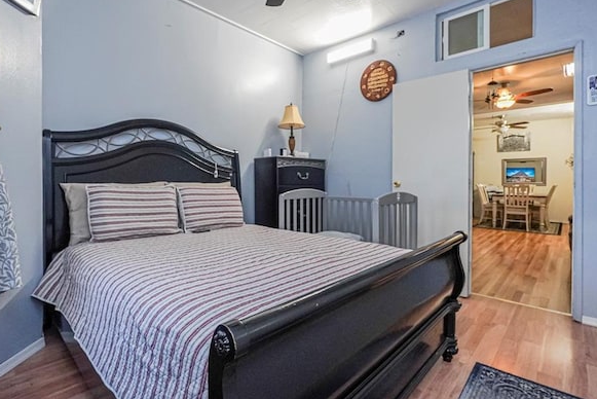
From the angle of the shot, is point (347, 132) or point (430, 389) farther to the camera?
point (347, 132)

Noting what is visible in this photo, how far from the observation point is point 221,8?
3.02m

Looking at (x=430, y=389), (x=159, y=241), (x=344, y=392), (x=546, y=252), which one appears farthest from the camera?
(x=546, y=252)

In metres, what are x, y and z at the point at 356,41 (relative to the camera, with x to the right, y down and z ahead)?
(0.66, -1.82, 3.58)

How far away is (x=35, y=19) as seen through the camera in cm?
185

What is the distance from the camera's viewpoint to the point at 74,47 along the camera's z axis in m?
2.31

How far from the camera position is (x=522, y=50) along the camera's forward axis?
8.27 ft

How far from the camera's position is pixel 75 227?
2.06 meters

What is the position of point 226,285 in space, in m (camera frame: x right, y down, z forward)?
(-0.26, 0.31, 1.14)

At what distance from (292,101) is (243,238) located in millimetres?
2474

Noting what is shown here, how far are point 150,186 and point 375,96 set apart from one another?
2479 mm

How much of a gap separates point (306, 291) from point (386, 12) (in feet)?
10.00

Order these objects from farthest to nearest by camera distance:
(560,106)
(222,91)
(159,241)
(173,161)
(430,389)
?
(560,106), (222,91), (173,161), (159,241), (430,389)

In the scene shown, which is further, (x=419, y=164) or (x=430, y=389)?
(x=419, y=164)

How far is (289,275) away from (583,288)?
2363 millimetres

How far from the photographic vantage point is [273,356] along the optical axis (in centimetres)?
82

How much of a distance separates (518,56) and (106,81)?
10.9 ft

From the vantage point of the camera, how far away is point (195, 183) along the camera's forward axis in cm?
280

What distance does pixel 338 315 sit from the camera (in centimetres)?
103

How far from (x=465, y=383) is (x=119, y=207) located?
224 centimetres

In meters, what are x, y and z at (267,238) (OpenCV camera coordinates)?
(-0.21, 0.26, 2.12)

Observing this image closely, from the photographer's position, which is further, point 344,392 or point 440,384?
point 440,384

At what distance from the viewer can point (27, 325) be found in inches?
73.3
